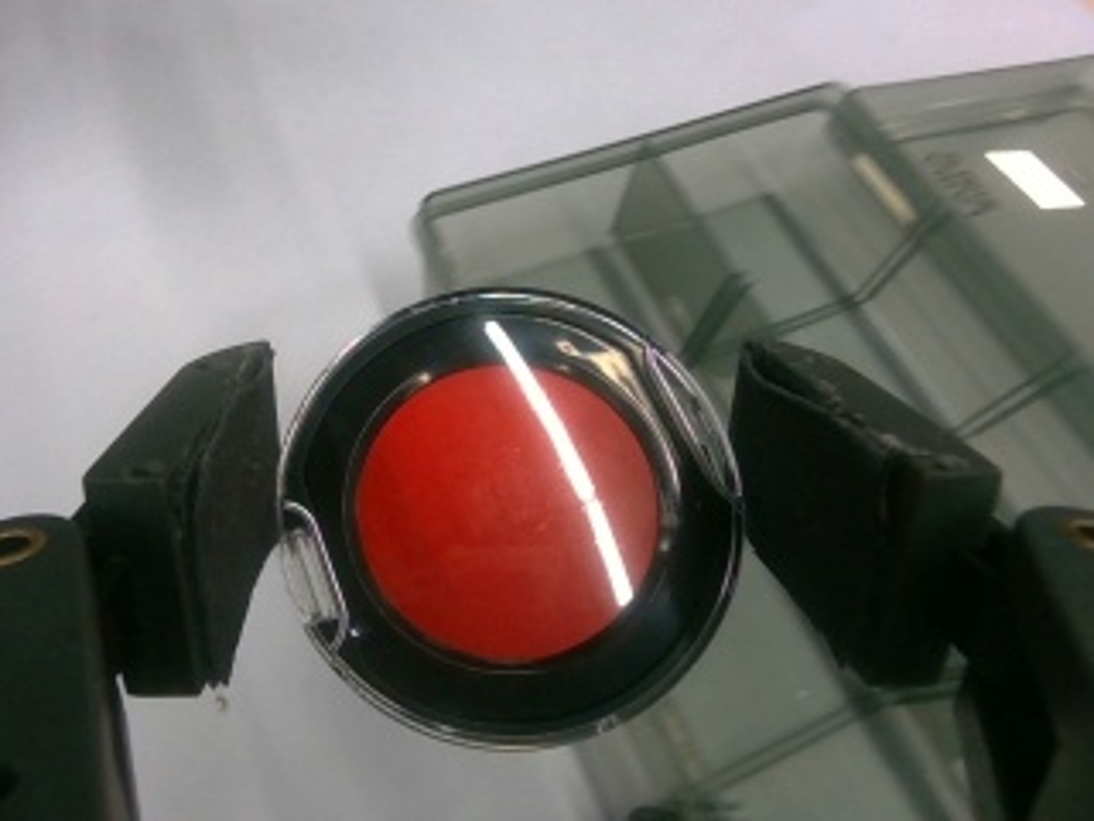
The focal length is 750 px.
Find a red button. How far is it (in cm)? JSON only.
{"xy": [507, 521], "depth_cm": 8.5}
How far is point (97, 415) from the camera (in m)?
0.198
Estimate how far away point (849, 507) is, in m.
0.077
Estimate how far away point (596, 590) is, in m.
0.083
